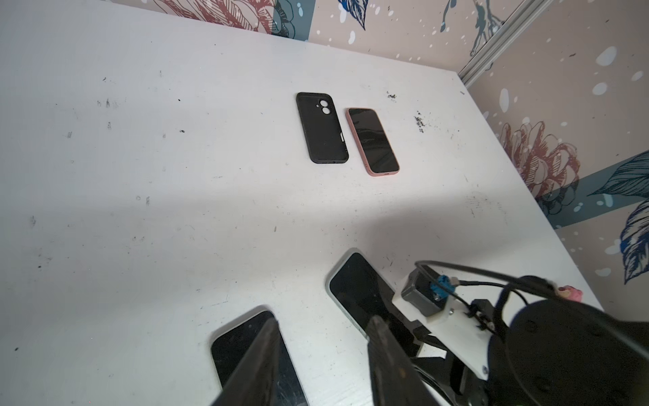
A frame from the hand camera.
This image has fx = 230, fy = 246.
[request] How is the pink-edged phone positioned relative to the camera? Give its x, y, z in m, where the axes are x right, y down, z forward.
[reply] (0.109, -0.068, 0.439)
